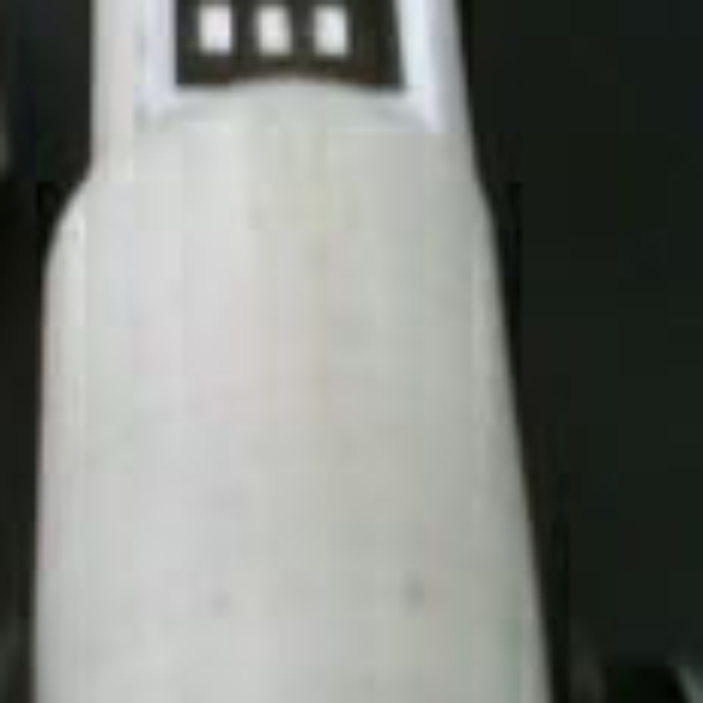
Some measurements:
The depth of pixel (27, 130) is 11.5 centimeters.
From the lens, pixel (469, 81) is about 12.8 centimeters away.
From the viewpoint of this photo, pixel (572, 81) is 13.1 centimeters away.
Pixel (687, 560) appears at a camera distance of 12.0 centimeters.
